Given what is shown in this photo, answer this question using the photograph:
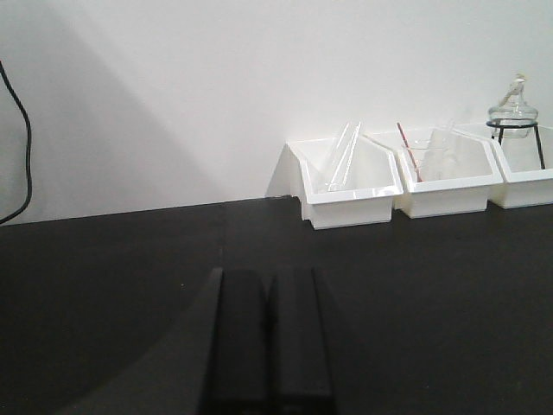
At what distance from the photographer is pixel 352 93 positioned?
84.6 centimetres

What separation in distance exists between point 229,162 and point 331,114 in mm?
225

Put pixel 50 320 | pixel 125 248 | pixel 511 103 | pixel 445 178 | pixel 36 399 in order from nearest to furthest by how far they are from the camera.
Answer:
pixel 36 399, pixel 50 320, pixel 125 248, pixel 511 103, pixel 445 178

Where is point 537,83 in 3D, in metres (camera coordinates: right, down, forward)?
(0.554, -0.214, 0.881)

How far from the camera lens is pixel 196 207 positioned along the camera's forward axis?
0.860 m

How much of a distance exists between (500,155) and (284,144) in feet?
1.253

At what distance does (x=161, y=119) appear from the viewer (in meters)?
0.824

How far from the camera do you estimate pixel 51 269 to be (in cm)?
63.6

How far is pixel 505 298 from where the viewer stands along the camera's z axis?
465 mm

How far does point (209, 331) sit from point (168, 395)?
2.0cm

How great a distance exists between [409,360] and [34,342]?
1.254 feet

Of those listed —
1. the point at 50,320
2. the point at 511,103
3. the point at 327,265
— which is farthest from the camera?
the point at 511,103

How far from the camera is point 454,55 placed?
33.26 inches

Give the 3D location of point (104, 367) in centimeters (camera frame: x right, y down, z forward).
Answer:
(-15.5, 17.2, 41.0)

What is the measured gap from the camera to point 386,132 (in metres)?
0.874

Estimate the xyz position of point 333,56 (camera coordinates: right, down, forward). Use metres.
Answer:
(0.126, -0.252, 0.822)

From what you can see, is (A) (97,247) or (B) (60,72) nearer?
(A) (97,247)

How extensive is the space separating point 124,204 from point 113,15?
0.355 m

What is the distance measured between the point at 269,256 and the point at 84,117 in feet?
1.516

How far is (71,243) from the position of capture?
0.726 m

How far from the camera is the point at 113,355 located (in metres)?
0.426

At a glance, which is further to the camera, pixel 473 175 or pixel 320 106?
pixel 320 106

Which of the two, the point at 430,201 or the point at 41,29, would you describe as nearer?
the point at 430,201
